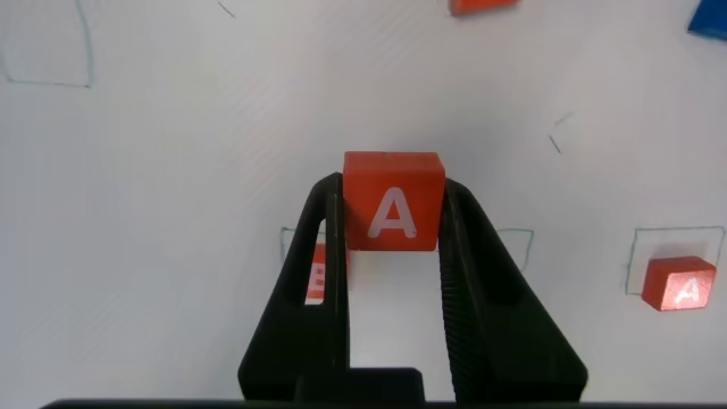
<question>Please tell me the depth of the spot at pixel (528, 38) as seen from the camera.
A. 387 mm
B. 816 mm
C. 87 mm
D. 184 mm</question>
<answer>D.</answer>
<question>What's the distance from my viewpoint to the spot at pixel (625, 240)?
A. 224 mm
B. 475 mm</question>
<answer>A.</answer>
<question>Please compute the straight-line distance between the spot at pixel (76, 115) and the block at (393, 200).
A. 369 mm
B. 744 mm
C. 91 mm
D. 183 mm</question>
<answer>D.</answer>
<question>Which is nearer in depth, the spot at pixel (382, 192) or the spot at pixel (297, 281)?
A. the spot at pixel (382, 192)
B. the spot at pixel (297, 281)</question>
<answer>B.</answer>
<question>Is the spot at pixel (526, 266) more in the foreground than the block at (393, 200)?
A. No
B. Yes</question>
<answer>A.</answer>
<question>Can you tell how far the spot at pixel (76, 115) is from the camera?
A. 190 mm
B. 98 mm
C. 50 mm
D. 26 mm</question>
<answer>A.</answer>
<question>What's the camera depth reading for the spot at pixel (311, 219)?
A. 23 mm
B. 49 mm
C. 103 mm
D. 219 mm</question>
<answer>C.</answer>
